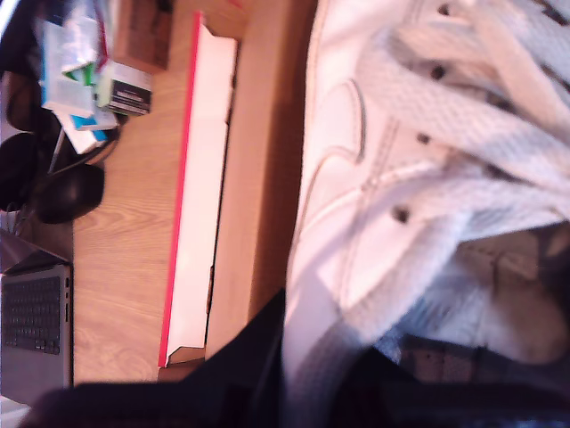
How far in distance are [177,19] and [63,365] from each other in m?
0.51

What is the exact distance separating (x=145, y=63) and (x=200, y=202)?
8.02 inches

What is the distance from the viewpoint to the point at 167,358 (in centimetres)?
38.2

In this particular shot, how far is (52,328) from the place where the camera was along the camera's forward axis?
2.090ft

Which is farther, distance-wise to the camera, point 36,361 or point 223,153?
point 36,361

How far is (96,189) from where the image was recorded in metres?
0.59

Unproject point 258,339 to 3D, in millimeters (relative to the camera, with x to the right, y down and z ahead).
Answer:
(-7, 30, 96)

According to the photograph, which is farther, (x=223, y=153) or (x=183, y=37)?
(x=183, y=37)

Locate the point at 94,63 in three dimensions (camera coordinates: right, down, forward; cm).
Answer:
(-23.1, -17.8, 48.1)

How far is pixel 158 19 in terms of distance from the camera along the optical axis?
0.47 m

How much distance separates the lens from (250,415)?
0.07 m

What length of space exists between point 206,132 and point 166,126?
0.14 meters

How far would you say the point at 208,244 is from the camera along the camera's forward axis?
1.232 feet

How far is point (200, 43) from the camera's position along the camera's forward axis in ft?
1.22

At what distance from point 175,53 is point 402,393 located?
0.51 m

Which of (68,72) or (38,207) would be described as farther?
(38,207)

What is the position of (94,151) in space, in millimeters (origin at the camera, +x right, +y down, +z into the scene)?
(-280, -90, 584)

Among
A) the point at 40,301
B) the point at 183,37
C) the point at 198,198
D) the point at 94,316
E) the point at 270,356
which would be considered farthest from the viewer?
the point at 40,301

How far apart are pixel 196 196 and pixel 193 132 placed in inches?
2.33

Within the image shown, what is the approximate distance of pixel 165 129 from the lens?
1.597 feet

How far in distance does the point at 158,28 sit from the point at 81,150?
0.706ft

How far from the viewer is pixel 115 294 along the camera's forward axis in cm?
53.7

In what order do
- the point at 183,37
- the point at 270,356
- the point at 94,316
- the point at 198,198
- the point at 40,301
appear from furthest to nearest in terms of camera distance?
1. the point at 40,301
2. the point at 94,316
3. the point at 183,37
4. the point at 198,198
5. the point at 270,356
